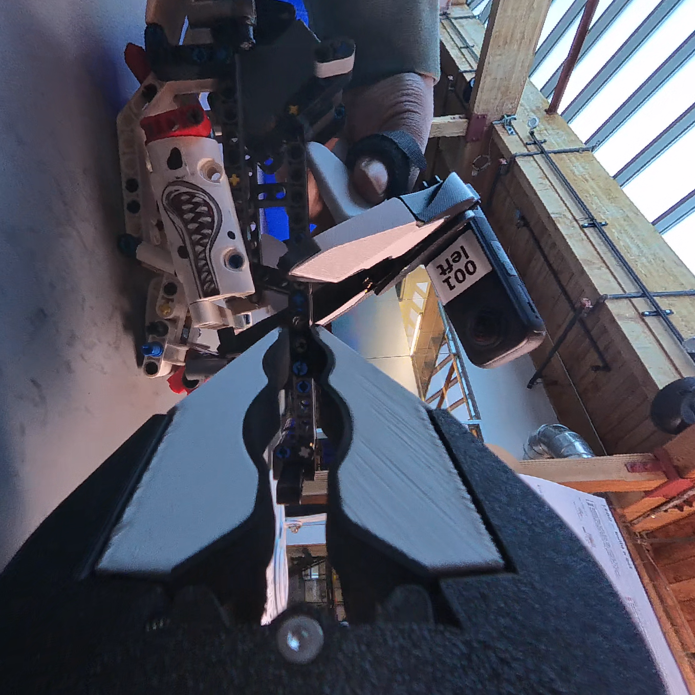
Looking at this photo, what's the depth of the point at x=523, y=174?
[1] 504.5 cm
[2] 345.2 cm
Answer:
1
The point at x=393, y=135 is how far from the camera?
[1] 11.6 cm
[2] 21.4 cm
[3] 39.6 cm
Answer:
2
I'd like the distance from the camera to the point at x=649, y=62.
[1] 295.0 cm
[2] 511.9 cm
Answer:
2
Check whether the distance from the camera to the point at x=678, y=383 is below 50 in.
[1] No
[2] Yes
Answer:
1
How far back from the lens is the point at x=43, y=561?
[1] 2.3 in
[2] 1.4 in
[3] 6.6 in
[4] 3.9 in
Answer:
1
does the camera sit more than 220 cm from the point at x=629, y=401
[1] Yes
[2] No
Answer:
1
